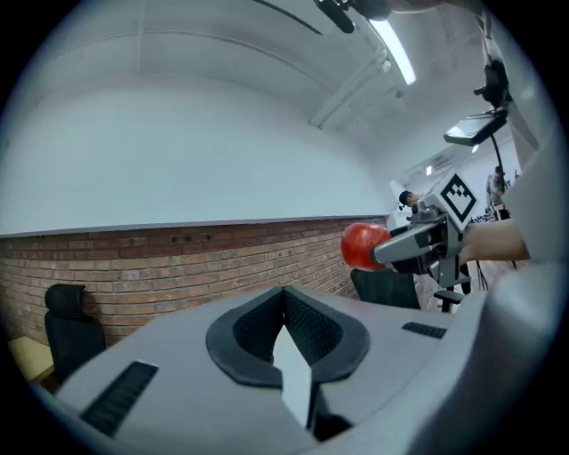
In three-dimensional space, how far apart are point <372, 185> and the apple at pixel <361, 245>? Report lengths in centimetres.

Roughly 232.9 cm in a straight line.

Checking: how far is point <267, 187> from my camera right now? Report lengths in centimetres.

Looks like 82.7 cm.

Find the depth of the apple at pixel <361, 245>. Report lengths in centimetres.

Depth: 16.4 cm.

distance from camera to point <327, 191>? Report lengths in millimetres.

Close to 1158 mm.

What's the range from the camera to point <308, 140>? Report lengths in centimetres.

About 124.5 cm from the camera.

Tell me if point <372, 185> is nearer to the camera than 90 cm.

no

